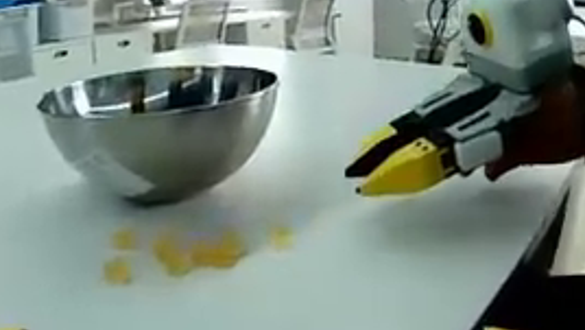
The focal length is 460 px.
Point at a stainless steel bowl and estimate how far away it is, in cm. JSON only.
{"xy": [156, 136], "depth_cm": 29.3}
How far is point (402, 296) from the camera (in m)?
0.23
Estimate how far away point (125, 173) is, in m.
0.31
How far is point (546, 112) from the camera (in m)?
0.28
